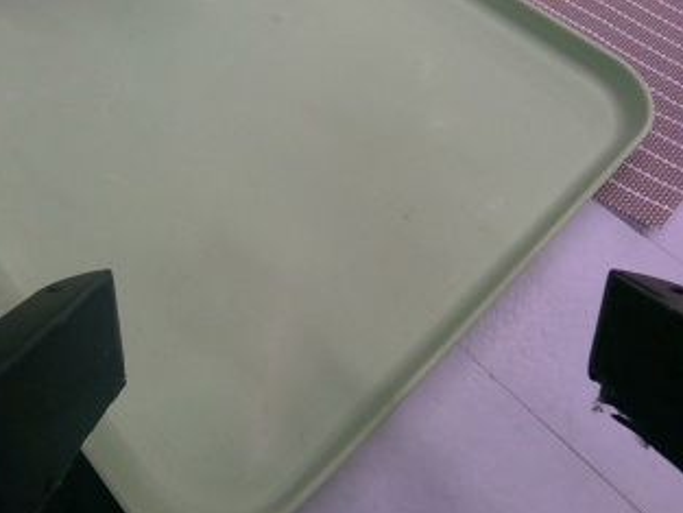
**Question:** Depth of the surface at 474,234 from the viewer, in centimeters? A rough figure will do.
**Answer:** It's about 19 centimeters away.

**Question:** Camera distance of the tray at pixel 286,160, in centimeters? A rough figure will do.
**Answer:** Depth: 20 centimeters.

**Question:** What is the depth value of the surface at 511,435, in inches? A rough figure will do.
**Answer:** Close to 6 inches.

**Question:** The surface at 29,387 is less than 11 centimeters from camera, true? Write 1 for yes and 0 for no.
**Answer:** 1

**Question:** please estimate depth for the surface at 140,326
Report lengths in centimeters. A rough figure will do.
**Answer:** It's roughly 17 centimeters from the lens.

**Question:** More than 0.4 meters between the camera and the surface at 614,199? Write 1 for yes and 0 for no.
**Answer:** 0

